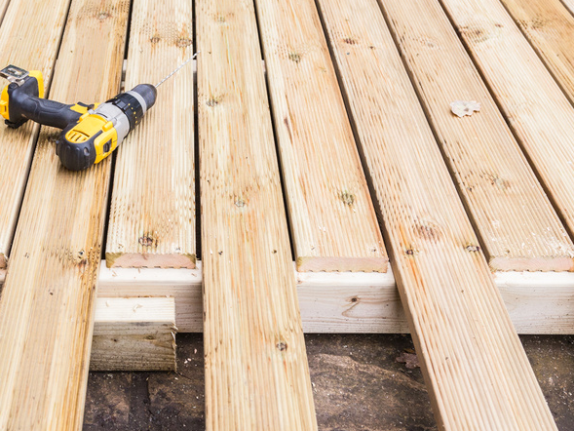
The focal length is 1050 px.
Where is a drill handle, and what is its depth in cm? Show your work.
Location: (38, 106)
Endpoints: (7, 97), (79, 118)
Size in pixels = sqrt((79 - 7)^2 + (118 - 97)^2) = 75 px
Real size ≈ 11.4 cm
Distance from the camera = focal length * real size / size in pixels = 1050 * 11.4 / 75 = 159.6 cm
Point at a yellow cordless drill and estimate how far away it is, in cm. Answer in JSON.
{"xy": [77, 117], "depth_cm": 156.8}
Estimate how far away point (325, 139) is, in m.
1.636
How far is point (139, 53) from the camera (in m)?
1.849
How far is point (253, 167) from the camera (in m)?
1.584
